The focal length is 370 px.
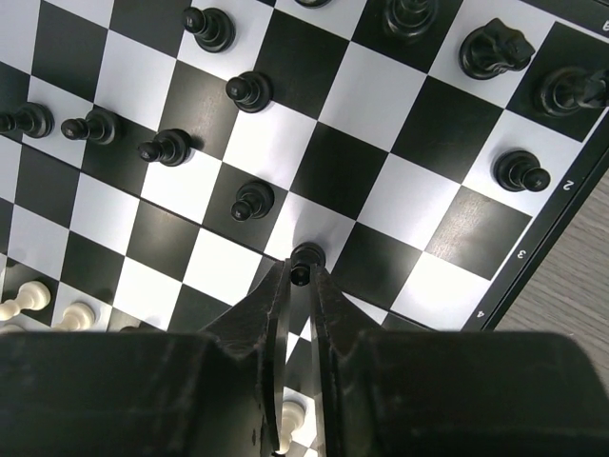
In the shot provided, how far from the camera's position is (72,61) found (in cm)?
15.7

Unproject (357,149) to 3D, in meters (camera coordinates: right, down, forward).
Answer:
(0.021, -0.032, 0.149)

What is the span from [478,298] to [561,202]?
50mm

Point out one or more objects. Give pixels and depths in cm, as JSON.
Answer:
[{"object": "board", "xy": [335, 168], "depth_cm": 15.2}, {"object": "black pawn", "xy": [306, 253], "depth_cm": 16.0}]

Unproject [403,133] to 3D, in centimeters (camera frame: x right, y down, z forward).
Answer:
(3.8, -3.7, 14.4)

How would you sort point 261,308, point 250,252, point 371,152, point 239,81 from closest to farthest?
point 261,308, point 239,81, point 371,152, point 250,252

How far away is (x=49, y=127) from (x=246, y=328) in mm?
147

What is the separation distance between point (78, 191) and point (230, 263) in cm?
8.0

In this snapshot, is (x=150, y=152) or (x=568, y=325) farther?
(x=568, y=325)

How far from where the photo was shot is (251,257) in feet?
0.558

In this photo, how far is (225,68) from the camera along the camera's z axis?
14.7 cm

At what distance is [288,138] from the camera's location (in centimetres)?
15.2

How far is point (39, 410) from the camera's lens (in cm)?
3.0

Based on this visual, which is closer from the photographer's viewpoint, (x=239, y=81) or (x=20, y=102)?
(x=239, y=81)

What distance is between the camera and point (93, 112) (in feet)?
0.510

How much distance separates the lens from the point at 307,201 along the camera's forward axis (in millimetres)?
158

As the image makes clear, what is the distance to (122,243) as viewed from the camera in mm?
179

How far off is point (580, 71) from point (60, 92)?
20.4cm
